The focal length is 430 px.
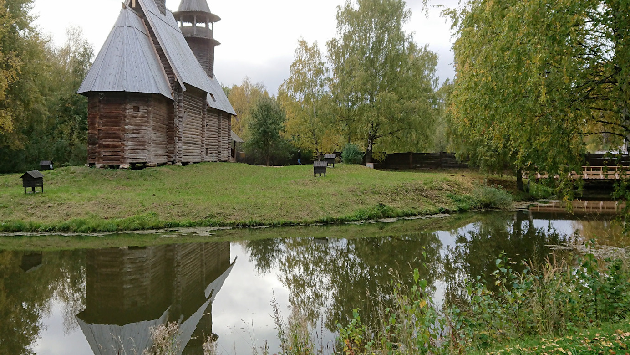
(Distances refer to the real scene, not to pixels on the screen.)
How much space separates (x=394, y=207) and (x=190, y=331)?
43.1 feet

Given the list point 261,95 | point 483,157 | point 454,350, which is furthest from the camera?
point 261,95

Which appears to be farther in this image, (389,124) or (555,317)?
(389,124)

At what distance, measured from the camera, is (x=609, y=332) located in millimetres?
4663

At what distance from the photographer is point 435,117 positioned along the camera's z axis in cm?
3170

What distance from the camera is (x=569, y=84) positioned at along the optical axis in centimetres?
685

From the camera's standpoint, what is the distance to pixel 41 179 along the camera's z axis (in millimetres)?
15046

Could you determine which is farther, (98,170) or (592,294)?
(98,170)

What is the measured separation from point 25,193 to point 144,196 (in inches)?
170

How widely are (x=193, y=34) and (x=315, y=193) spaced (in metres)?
18.9

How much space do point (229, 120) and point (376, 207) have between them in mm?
19676

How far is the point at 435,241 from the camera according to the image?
1280 centimetres

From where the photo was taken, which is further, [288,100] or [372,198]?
[288,100]

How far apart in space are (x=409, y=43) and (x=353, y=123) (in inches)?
278

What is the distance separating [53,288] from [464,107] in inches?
339

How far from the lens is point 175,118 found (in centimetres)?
2233

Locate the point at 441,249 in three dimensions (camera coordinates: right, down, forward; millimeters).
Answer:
(3270, 1869, 11726)

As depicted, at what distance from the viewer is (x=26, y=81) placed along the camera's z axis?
25278 millimetres

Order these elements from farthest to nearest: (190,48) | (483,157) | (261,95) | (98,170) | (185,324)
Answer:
(261,95) > (190,48) > (483,157) > (98,170) > (185,324)

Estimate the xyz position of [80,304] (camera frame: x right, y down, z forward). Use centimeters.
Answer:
(-399, 216, 702)

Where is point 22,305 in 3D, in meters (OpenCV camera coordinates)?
(-4.90, 2.14, 6.81)

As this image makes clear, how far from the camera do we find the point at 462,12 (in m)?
8.71

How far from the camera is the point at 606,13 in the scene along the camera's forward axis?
21.5 ft
